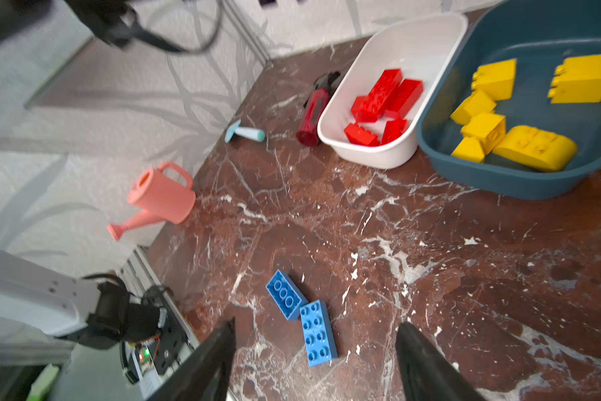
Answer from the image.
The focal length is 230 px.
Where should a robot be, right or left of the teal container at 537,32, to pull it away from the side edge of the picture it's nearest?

left

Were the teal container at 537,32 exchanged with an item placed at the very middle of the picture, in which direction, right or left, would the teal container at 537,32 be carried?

left

